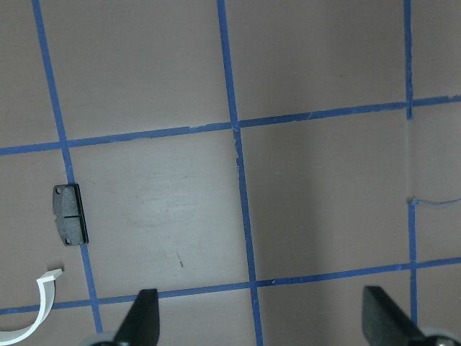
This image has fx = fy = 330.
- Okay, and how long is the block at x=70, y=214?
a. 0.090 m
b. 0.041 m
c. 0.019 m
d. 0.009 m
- a
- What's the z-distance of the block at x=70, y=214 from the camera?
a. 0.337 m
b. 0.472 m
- b
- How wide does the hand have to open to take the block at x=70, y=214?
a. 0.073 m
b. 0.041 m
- b
